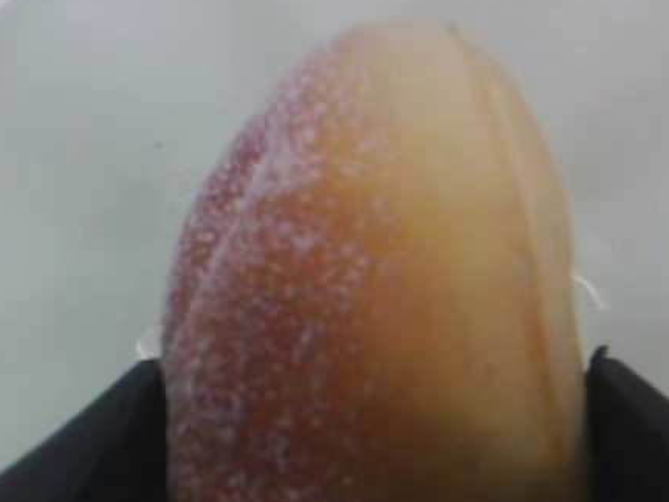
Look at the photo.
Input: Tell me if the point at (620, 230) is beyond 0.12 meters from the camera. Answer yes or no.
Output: yes
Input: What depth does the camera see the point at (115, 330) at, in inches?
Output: 7.5 inches
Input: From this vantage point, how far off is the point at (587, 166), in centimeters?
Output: 20.1 centimeters
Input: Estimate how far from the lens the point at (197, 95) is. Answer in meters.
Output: 0.189 meters
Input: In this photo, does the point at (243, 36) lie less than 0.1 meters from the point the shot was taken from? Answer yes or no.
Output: no
